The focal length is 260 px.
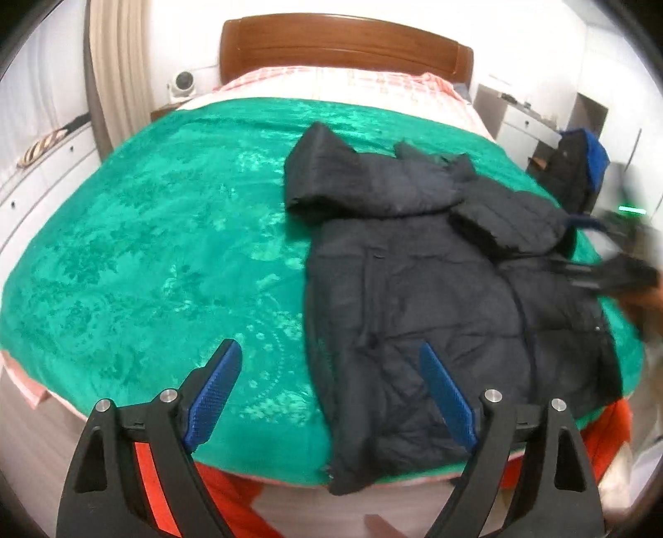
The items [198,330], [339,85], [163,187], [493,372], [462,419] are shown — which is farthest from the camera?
[339,85]

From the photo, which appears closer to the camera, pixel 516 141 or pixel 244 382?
pixel 244 382

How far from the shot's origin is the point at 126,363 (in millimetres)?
207

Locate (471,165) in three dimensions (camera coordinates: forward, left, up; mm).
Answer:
(523, -356, 272)

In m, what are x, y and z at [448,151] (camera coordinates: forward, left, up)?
(0.709, -0.397, 0.406)

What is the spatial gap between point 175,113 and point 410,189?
3.964 ft

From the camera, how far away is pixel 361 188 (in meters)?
0.354

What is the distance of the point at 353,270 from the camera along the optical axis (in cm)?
27.7

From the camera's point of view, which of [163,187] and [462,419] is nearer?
[462,419]

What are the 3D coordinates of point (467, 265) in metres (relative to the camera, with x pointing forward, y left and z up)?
(0.298, -0.181, 0.012)

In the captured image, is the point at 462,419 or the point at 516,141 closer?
the point at 462,419

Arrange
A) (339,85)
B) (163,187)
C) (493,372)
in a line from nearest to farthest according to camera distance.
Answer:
(493,372), (163,187), (339,85)

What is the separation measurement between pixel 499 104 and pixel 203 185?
1980 millimetres

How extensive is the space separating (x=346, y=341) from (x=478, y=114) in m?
2.213

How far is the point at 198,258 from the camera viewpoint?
31.5cm

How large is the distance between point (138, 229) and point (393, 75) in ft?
5.685

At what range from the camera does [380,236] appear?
32.9 centimetres

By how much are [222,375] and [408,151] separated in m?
0.553

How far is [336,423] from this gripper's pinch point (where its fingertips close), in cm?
10.0

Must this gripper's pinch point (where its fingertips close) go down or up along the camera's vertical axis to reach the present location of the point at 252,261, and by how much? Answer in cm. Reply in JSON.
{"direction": "up", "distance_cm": 5.2}

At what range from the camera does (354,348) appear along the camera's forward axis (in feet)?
0.702

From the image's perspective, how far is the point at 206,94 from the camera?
1.151 meters

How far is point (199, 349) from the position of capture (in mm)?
236

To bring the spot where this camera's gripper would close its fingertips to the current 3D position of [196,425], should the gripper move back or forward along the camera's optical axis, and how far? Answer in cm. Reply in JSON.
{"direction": "back", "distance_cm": 6.9}

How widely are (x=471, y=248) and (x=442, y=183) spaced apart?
0.143m

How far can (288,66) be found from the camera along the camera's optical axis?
4.232 feet

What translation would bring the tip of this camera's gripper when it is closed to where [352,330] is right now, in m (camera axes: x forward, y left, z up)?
(0.093, -0.022, -0.015)
